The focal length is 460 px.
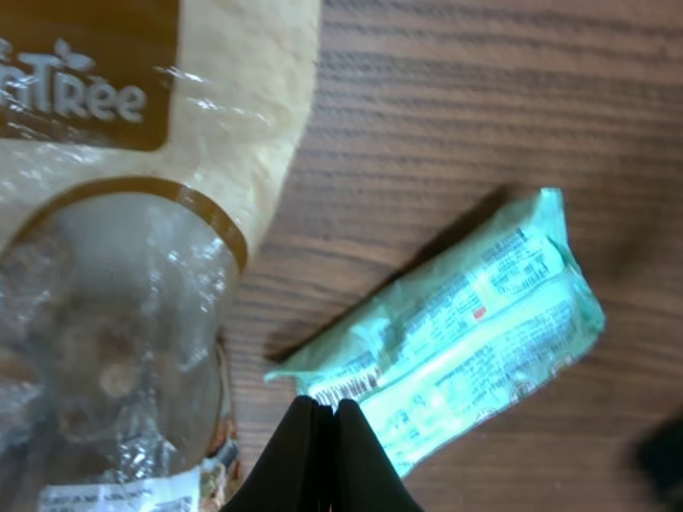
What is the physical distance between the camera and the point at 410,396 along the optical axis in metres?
0.175

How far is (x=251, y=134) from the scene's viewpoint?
5.65 inches

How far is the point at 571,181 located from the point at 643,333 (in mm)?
99

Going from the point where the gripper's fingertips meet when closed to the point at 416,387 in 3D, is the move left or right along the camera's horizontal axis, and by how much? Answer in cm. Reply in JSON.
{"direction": "right", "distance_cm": 3.2}

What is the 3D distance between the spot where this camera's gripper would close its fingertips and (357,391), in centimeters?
7.8

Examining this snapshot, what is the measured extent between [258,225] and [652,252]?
0.628ft

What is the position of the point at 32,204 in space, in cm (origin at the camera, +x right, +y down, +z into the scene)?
(-8.6, -1.5, 12.5)

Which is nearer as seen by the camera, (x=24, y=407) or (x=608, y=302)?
(x=24, y=407)

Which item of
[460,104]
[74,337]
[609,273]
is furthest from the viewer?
[609,273]

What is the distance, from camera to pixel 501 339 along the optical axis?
18.0cm

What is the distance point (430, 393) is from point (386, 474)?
4.69 inches

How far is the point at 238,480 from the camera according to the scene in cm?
18.4

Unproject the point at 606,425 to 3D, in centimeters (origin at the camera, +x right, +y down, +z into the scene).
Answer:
(14.3, 9.2, 25.2)

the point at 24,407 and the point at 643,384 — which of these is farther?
the point at 643,384

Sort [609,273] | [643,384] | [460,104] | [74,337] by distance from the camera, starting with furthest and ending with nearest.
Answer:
[643,384] > [609,273] > [460,104] > [74,337]

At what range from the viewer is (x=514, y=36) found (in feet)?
0.577

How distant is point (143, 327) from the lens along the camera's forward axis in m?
0.139

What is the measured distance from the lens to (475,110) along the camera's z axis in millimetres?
180

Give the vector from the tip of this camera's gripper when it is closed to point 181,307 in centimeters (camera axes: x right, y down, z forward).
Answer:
(-4.6, -1.8, 4.8)

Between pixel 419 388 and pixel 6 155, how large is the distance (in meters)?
0.151

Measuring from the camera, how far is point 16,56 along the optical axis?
0.113 m

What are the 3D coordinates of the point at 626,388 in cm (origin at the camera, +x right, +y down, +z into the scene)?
(15.1, 7.0, 24.8)

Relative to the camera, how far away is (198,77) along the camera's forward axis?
5.17 inches

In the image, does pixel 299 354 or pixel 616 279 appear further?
pixel 616 279

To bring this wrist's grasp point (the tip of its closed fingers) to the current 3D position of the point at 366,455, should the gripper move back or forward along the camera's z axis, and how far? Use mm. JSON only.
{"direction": "back", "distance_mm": 27}

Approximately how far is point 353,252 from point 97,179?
94mm

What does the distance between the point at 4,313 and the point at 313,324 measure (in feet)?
0.341
